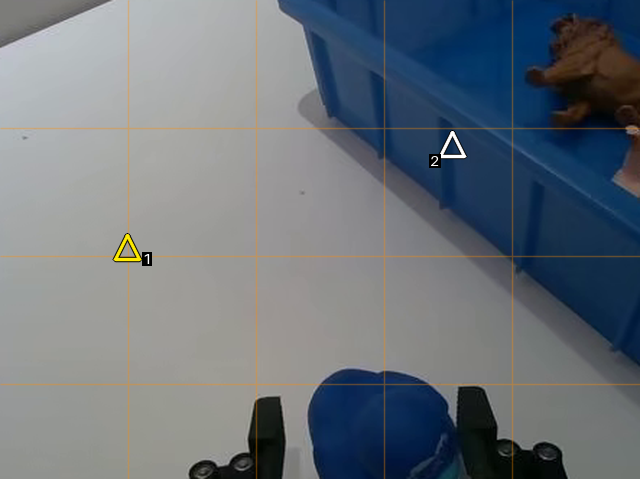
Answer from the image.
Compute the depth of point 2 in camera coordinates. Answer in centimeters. 21.3 cm
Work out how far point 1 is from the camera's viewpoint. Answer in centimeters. 27.1 cm
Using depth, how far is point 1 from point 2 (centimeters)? 15.7 cm
